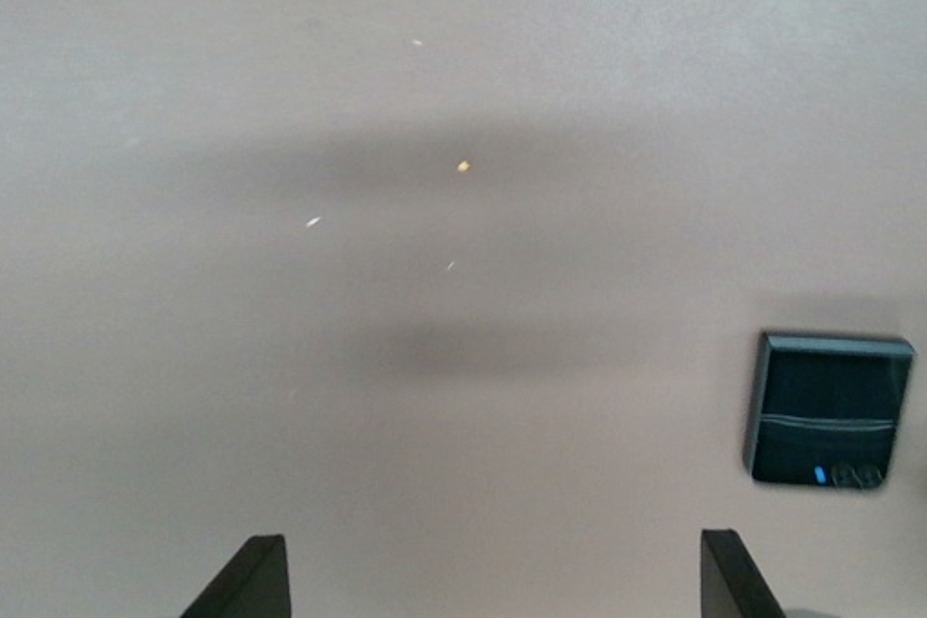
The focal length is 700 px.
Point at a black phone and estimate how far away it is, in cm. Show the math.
Location: (830, 409)
Edges: (751, 405), (900, 415)
Size in pixels = √((900 − 751)² + (415 − 405)²) = 149 px
True size ≈ 7.5 cm
Distance from the camera = focal length × true size ÷ size in pixels = 700 × 7.5 ÷ 149 = 35.2 cm
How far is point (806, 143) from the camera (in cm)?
32.5
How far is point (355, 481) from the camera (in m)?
0.396
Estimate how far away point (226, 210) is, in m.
0.355
